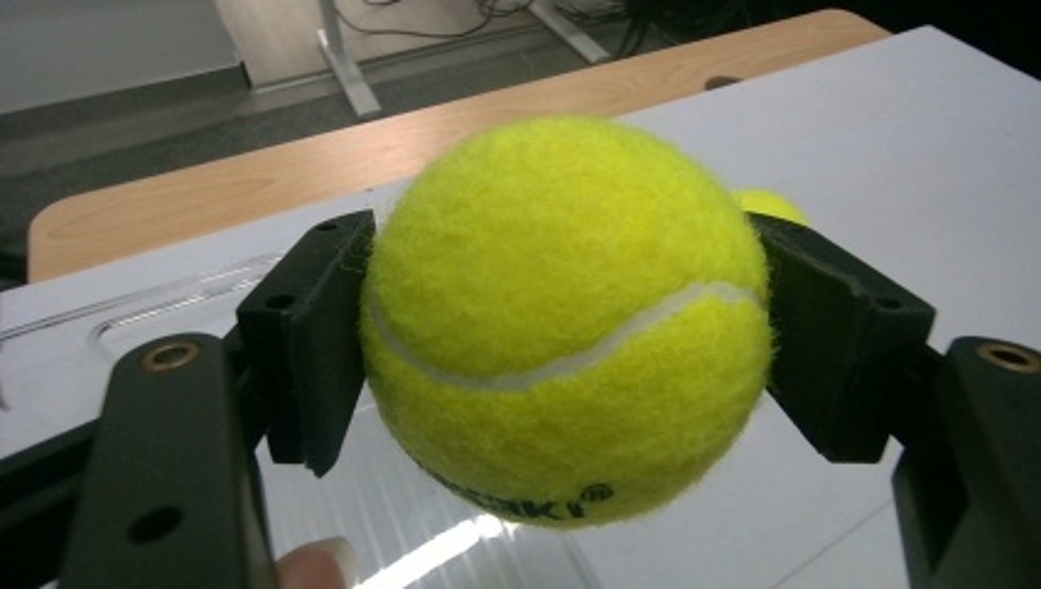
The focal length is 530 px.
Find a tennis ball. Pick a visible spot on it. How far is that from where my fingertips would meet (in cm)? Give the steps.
Where the fingertips would meet: pixel (543, 271), depth ≈ 10.8 cm
Tennis ball: pixel (565, 325), depth ≈ 5.6 cm
Ahead = object depth - fingertip depth = 5.6 - 10.8 = -5.2 cm
Right of the fingertips ≈ 0.0 cm
Down from the fingertips ≈ 0.8 cm
Total distance = √(ahead² + right² + down²) = √((-5.2)² + 0.0² + 0.8²) = 5.3 cm
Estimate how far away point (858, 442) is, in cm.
8.1
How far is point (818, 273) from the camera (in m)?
0.083
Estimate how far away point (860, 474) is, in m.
0.247
